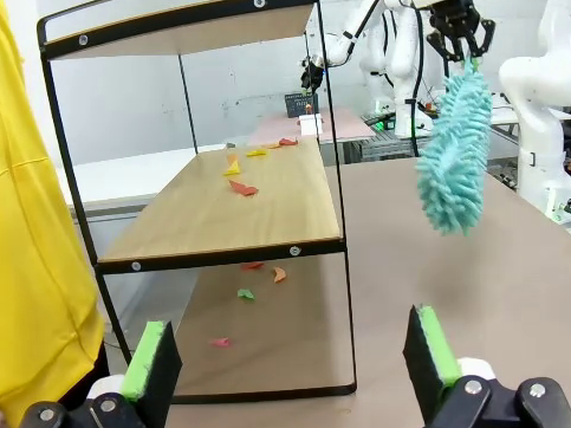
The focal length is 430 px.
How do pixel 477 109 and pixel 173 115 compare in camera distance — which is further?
pixel 173 115

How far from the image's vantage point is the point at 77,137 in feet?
6.295

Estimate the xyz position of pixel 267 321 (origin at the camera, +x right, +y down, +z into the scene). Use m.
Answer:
(-0.021, 0.130, 0.507)

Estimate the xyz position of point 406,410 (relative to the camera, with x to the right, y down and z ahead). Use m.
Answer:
(0.107, 0.172, 0.337)

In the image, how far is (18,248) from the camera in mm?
421

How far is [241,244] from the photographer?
0.328 m

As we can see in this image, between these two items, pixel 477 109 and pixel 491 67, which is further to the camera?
pixel 491 67

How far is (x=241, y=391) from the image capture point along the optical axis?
0.390 m

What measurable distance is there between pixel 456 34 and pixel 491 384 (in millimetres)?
649

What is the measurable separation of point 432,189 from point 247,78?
3.223m

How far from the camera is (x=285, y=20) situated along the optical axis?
0.321m

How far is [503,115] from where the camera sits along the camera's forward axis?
1997 millimetres

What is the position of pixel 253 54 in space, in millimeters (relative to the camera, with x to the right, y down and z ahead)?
(-257, -1320, 3370)

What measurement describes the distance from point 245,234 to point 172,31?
0.169 m

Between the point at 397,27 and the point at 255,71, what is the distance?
177.8 centimetres

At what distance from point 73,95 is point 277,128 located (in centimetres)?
110.3

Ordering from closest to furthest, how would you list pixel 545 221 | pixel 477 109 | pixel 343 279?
pixel 477 109 → pixel 343 279 → pixel 545 221

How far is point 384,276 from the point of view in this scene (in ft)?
1.838

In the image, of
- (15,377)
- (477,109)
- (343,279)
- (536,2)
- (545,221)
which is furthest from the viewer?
(536,2)

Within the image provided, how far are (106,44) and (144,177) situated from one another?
3.380 feet

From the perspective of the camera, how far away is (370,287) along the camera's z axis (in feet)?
1.774

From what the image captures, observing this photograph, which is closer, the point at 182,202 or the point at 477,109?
the point at 182,202

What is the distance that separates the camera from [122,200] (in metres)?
1.094
